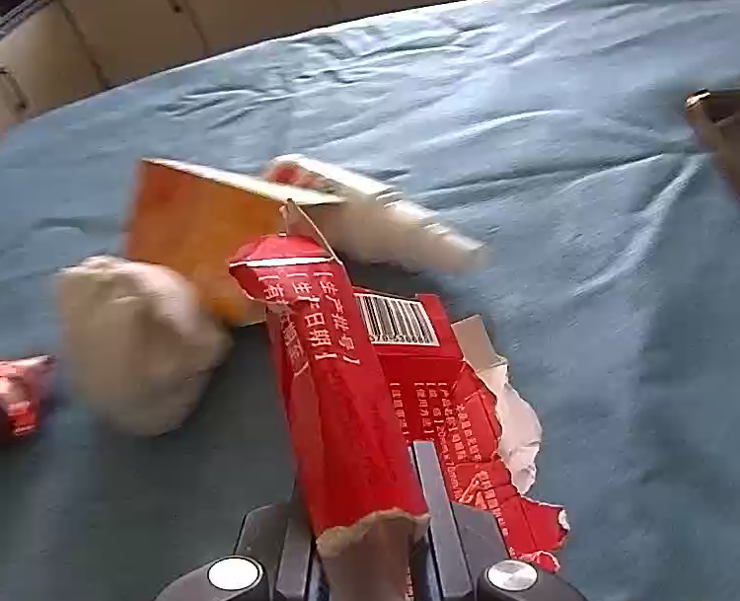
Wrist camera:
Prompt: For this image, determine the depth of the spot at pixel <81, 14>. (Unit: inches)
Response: ~53.9 in.

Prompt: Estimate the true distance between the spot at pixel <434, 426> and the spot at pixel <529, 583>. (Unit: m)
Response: ~0.047 m.

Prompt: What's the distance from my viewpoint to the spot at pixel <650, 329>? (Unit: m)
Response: ~0.173 m.

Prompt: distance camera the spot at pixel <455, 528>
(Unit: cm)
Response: ~8.7 cm.

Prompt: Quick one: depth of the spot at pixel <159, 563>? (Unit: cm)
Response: ~16.3 cm.

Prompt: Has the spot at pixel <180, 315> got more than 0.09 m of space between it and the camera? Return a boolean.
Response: True

